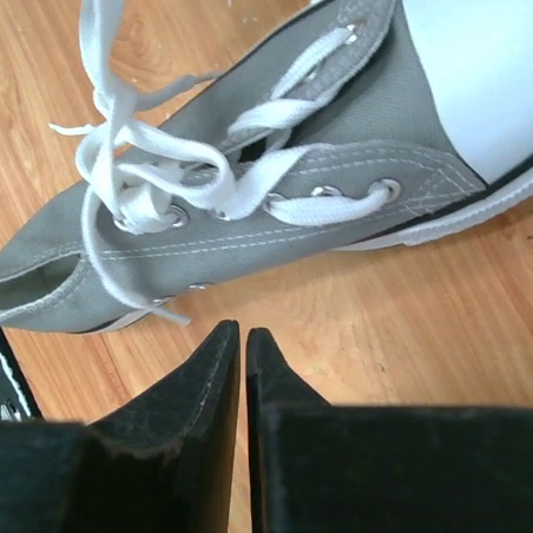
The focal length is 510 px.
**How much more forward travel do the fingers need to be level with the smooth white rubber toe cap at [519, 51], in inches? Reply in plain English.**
To be level with the smooth white rubber toe cap at [519, 51], the gripper must still advance 2 in.

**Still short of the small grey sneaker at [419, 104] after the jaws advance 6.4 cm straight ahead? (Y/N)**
N

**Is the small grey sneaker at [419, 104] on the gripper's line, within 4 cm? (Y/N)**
N

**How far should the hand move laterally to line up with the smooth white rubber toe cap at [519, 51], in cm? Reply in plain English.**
The TCP must translate sideways to align with the smooth white rubber toe cap at [519, 51], by 7 cm to the right.

